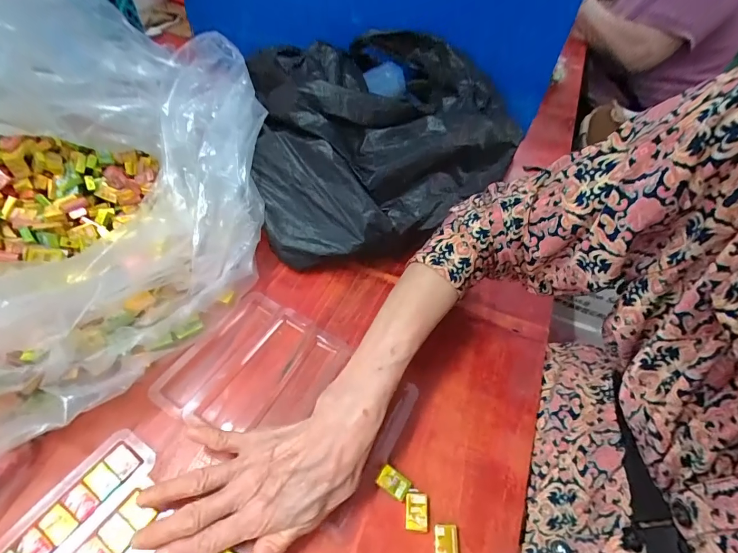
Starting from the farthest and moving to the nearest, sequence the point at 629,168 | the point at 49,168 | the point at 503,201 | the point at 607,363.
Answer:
the point at 49,168 > the point at 607,363 > the point at 503,201 > the point at 629,168

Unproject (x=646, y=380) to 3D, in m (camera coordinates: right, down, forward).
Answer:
(0.195, 0.073, 0.272)

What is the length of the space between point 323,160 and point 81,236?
274 mm

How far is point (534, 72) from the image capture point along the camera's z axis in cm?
50.8

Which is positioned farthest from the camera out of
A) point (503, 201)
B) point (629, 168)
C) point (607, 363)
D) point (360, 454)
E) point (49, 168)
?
point (49, 168)

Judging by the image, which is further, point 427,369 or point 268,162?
point 268,162

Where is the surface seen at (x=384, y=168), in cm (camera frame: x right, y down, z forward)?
(1.6, -11.4, 41.1)

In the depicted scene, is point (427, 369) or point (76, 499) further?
point (427, 369)

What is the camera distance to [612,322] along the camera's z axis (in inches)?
11.65

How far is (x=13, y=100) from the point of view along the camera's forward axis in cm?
42.8

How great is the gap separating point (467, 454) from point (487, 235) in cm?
18.9

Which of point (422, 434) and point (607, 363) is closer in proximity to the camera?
point (422, 434)

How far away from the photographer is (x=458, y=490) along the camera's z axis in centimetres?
31.7

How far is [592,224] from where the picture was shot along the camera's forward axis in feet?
0.88

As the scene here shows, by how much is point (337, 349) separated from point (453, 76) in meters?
0.39

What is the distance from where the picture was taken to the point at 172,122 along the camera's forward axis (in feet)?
1.36

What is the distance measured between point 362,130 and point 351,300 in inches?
7.47

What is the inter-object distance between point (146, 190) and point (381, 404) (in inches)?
14.88

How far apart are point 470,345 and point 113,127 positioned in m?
0.46

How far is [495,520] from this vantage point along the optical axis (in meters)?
0.30

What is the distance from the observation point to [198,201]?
384 mm

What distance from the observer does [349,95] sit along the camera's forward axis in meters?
0.43

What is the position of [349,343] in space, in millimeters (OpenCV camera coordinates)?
(-20, 68, 394)
